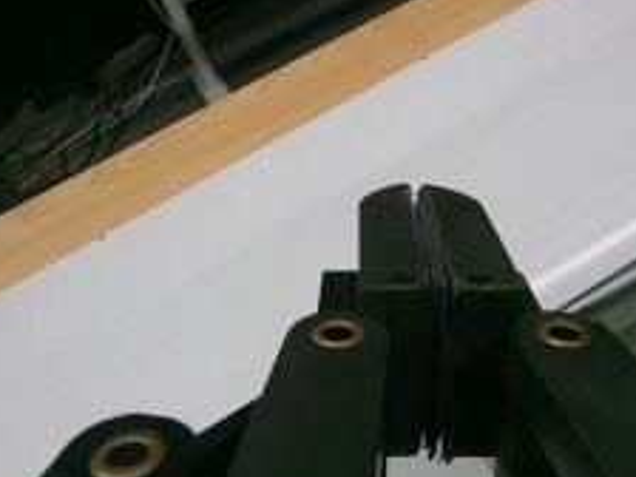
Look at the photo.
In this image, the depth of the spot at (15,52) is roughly 72 inches.
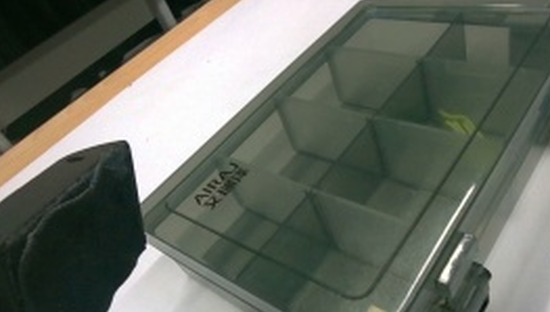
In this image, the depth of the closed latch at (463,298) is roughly 6 inches.
